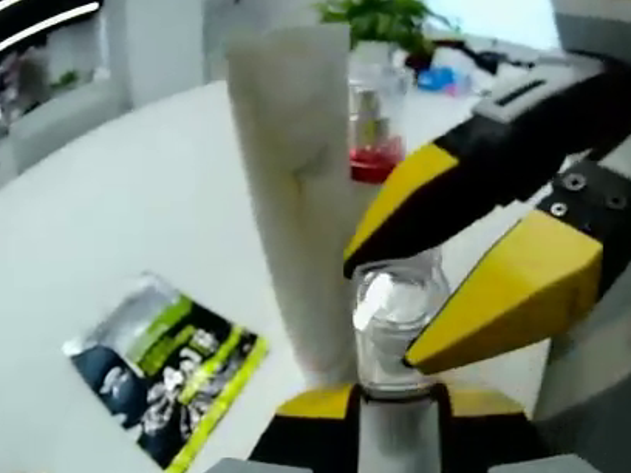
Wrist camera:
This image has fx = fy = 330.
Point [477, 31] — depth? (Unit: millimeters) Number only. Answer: 1653
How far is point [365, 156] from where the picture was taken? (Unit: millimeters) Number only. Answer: 140
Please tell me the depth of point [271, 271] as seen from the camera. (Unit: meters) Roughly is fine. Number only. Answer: 0.12
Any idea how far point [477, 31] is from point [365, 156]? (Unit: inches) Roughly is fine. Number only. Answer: 88
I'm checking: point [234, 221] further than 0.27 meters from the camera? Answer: yes
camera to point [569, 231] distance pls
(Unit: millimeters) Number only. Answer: 52
